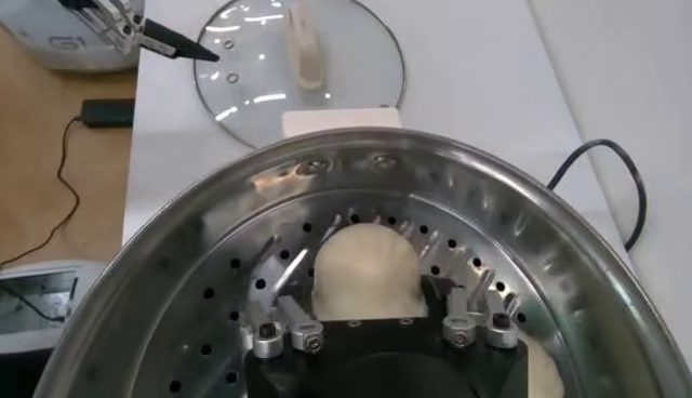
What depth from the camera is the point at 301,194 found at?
22.9cm

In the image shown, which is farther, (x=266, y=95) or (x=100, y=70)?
(x=100, y=70)

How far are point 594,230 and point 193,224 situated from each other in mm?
225

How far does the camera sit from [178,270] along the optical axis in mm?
204

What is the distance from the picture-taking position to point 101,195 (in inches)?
44.87

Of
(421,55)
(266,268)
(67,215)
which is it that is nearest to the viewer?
(266,268)

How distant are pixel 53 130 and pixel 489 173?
1.497 meters

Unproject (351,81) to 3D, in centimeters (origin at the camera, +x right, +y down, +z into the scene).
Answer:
(0.4, -16.4, 47.0)

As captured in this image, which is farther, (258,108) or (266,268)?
(258,108)

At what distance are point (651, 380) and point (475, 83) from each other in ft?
1.383

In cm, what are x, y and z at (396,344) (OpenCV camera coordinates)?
(1.9, 5.7, 14.6)

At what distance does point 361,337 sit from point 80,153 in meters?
1.395

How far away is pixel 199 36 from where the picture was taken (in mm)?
472

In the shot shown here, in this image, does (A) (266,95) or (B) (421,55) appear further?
(B) (421,55)

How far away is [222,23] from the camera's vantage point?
47.7 cm

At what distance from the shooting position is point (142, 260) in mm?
171

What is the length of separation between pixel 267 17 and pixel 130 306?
1.439 ft

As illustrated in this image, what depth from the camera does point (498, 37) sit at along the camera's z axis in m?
0.547

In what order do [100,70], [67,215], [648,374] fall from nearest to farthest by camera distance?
1. [648,374]
2. [67,215]
3. [100,70]

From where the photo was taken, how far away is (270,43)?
476mm

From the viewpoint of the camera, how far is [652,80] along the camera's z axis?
16.10 inches

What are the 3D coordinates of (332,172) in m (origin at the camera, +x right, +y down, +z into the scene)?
(-0.010, -0.021, 0.222)

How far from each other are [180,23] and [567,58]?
0.555 meters
